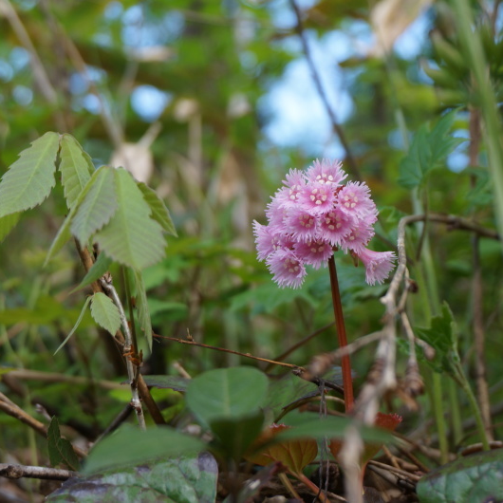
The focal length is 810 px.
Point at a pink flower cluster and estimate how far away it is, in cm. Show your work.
Position in the image: (319, 225)
Edges: (254, 233), (377, 217)
Span in pixels = √((377 - 254)² + (233 - 217)²) = 124 px
Actual span ≈ 4.2 cm
Depth = focal length · actual span / span in pixels = 810 · 4.2 / 124 = 27.4 cm
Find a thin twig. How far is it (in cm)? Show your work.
Position in the image: (228, 351)
Edges: (154, 334), (302, 368)
Span in pixels = √((302 - 154)² + (368 - 334)²) = 152 px
Actual span ≈ 5.8 cm
Depth = focal length · actual span / span in pixels = 810 · 5.8 / 152 = 30.9 cm
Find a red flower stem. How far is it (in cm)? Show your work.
Position in the image: (342, 339)
Edges: (332, 255), (349, 411)
Span in pixels = √((349 - 332)² + (411 - 255)²) = 157 px
Actual span ≈ 5.2 cm
Depth = focal length · actual span / span in pixels = 810 · 5.2 / 157 = 26.8 cm
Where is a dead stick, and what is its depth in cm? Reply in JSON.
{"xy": [9, 469], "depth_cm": 29.6}
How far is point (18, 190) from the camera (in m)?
0.271
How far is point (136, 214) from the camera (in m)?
0.256
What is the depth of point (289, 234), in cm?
28.0
